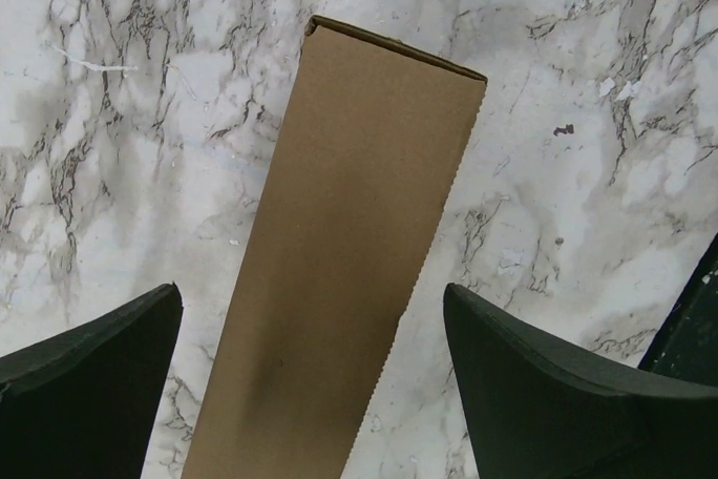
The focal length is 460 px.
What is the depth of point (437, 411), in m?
0.244
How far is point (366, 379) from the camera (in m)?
0.135
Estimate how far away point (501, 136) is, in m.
0.213
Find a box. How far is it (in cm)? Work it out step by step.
Pixel: (385, 101)
Endpoints: (246, 248), (410, 295)
Size in the image = √((410 − 246)² + (295 − 248)²) = 171 px
True size ≈ 4.8 cm
Distance from the camera = focal length × true size ÷ size in the image = 460 × 4.8 ÷ 171 = 12.9 cm
